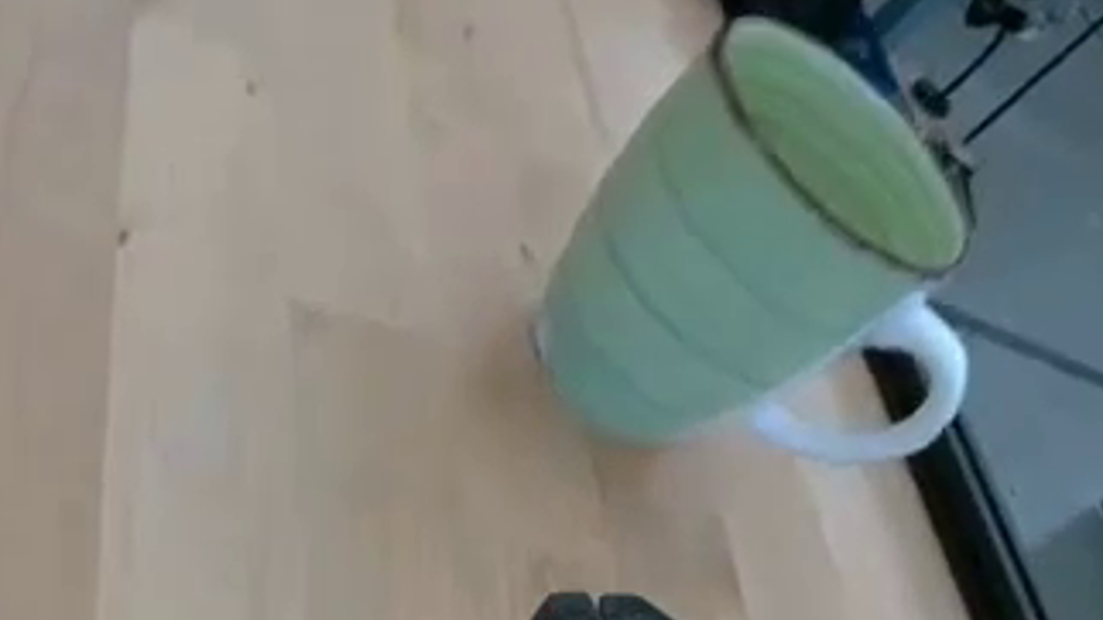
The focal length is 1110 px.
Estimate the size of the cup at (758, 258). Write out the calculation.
Physical size ≈ 10.6 cm
Endpoints: (744, 415), (781, 26)
Apparent size = √((781 - 744)² + (415 - 26)²) = 391 px
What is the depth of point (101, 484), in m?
0.24
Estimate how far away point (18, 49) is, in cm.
29.2
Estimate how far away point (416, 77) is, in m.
0.39
